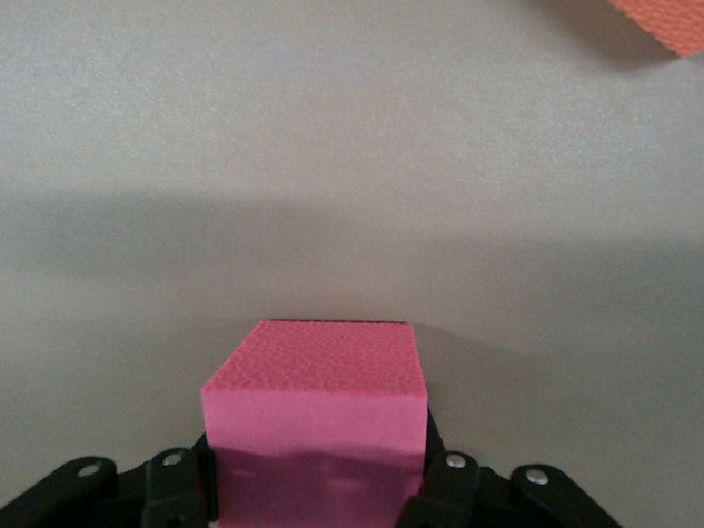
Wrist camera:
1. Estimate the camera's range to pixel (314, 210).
I'd estimate 162mm.
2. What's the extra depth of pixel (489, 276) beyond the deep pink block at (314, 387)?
Looks like 50mm.
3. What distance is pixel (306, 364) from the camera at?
Around 126mm.
